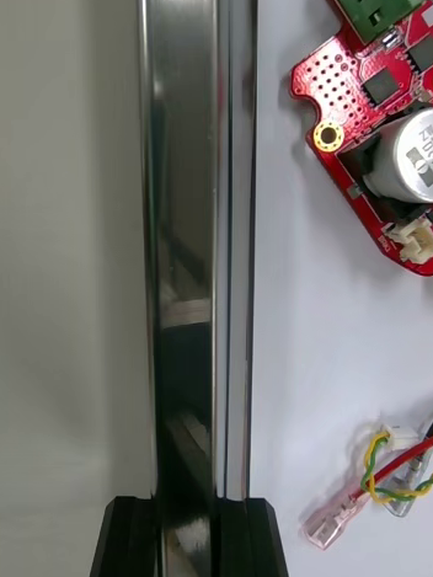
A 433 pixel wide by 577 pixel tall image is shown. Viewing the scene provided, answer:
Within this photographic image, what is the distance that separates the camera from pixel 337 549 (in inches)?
5.38

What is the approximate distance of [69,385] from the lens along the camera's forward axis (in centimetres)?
10.9

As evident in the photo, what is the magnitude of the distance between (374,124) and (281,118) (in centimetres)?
1.9

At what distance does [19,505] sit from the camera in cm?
11.6

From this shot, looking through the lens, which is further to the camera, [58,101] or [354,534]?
[354,534]

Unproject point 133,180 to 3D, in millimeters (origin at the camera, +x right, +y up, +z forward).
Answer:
(-17, 22, 98)

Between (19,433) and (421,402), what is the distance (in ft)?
0.325

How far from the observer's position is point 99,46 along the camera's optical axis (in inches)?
3.55

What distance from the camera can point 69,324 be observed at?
10.5 centimetres

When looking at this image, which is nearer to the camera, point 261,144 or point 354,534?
point 261,144

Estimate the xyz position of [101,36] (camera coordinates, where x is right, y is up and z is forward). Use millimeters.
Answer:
(-22, 48, 90)

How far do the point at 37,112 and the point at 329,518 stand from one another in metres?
0.123

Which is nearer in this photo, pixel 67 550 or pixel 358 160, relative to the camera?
pixel 358 160

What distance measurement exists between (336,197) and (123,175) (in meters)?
0.045

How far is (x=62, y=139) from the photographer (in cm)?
9.4

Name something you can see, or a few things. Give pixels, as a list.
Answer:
- red-yellow cable (423, 445)

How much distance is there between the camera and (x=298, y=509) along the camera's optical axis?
0.130 meters

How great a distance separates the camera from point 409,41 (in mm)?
95
